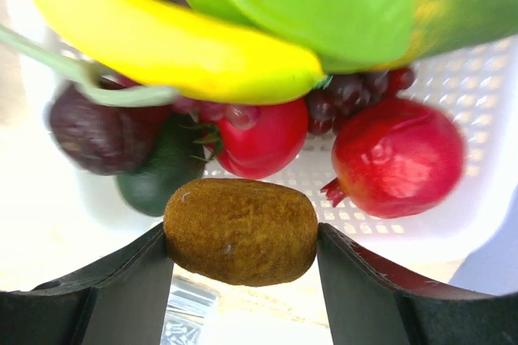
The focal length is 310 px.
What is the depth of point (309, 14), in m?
0.097
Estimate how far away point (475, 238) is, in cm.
18.5
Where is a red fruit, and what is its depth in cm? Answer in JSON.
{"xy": [397, 154], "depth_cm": 16.9}
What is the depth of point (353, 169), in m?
0.185
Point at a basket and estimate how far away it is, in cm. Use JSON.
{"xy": [484, 80], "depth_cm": 18.1}
